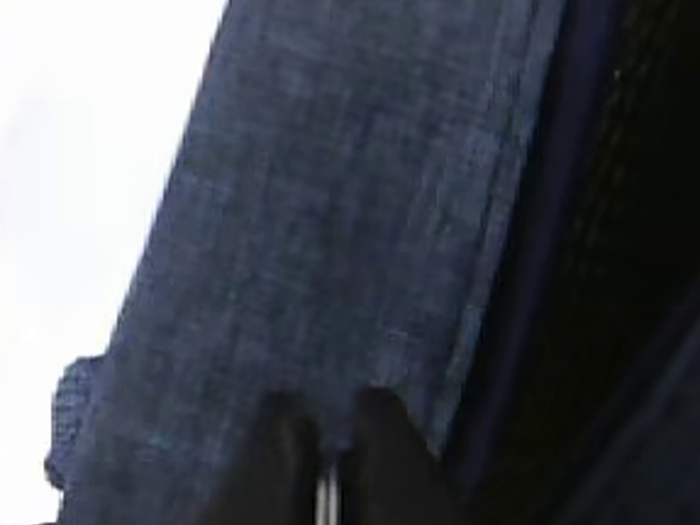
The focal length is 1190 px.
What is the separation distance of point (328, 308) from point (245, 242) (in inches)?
0.56

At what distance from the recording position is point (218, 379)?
158 mm

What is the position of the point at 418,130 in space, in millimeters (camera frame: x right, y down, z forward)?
(8, -16, 148)

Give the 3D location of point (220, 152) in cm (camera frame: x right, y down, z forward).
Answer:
(-1.7, -1.5, 15.7)

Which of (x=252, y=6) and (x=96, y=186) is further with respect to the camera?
(x=96, y=186)

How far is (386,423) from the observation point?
0.108 meters

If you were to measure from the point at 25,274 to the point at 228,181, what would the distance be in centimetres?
49.6

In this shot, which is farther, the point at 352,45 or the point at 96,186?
the point at 96,186

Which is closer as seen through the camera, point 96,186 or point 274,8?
point 274,8

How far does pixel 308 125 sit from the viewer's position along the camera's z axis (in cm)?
15.3

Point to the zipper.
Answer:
(696, 47)

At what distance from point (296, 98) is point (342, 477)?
65mm

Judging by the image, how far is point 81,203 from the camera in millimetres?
597

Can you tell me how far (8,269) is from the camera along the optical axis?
645mm

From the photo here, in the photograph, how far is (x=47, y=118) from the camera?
2.127 ft

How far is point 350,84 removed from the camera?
0.495ft

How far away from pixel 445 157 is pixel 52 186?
50.9 centimetres

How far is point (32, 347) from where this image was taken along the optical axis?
60.3cm
